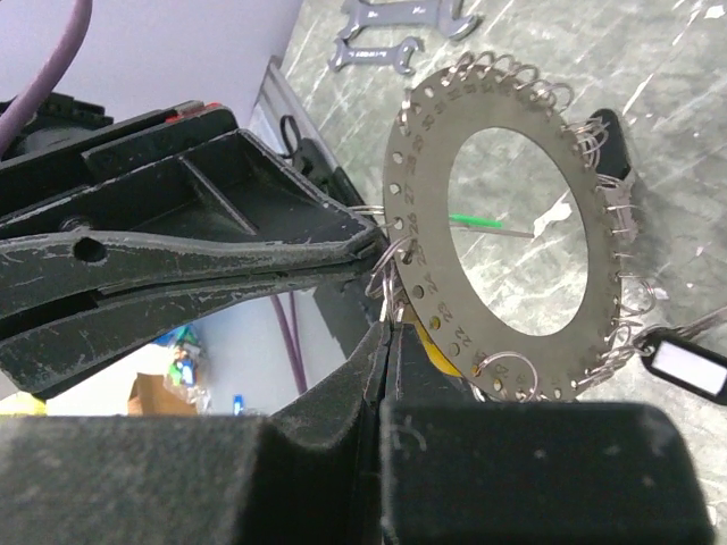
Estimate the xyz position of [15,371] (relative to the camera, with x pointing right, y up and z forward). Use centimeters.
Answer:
(-10.5, -3.0, 16.1)

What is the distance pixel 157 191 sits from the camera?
6.78 inches

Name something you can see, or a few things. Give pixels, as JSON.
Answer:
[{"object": "keyring", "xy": [425, 149]}]

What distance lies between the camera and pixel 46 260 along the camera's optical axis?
0.15m

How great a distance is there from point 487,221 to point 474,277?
41 mm

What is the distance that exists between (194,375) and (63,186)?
0.74 metres

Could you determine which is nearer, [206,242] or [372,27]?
[206,242]

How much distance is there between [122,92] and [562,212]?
61.6 cm

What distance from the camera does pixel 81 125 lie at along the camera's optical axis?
0.884ft

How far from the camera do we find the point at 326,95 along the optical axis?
570 millimetres

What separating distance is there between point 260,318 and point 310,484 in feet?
2.15

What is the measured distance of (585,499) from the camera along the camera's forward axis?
0.03 meters

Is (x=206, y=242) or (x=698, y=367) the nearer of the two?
(x=206, y=242)

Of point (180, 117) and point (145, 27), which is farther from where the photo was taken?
point (145, 27)

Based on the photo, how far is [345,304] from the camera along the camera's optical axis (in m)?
0.49

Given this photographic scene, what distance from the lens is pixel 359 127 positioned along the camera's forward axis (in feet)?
1.65

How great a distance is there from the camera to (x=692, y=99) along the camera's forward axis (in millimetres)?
231

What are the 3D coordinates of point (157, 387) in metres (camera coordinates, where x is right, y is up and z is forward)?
(-1.078, -0.609, 2.724)
